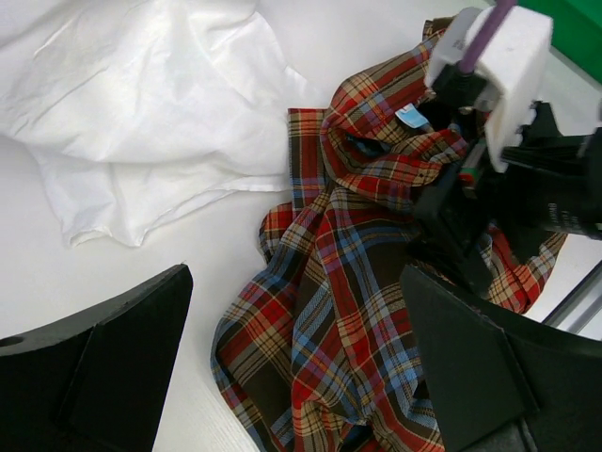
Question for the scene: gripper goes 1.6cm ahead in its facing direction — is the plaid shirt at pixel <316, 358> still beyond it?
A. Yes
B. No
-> A.
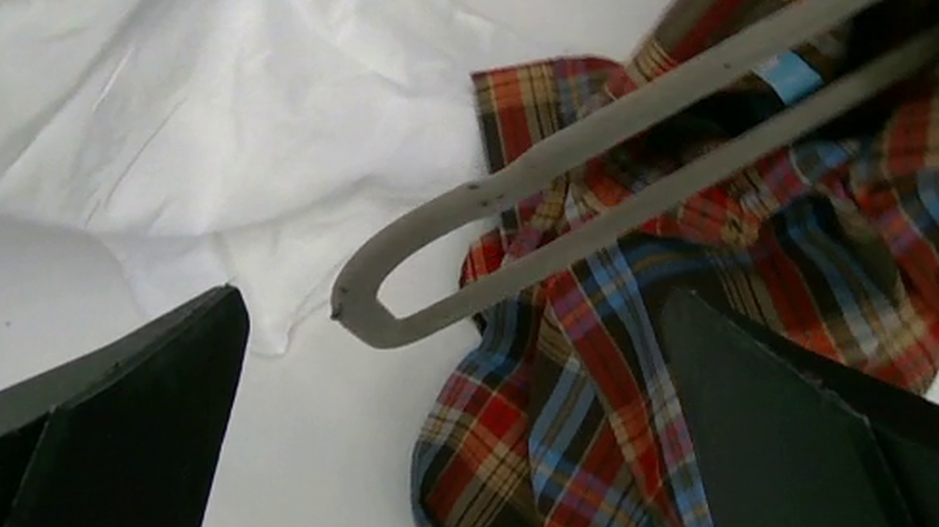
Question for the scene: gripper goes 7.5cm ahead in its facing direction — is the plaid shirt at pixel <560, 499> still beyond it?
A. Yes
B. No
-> B.
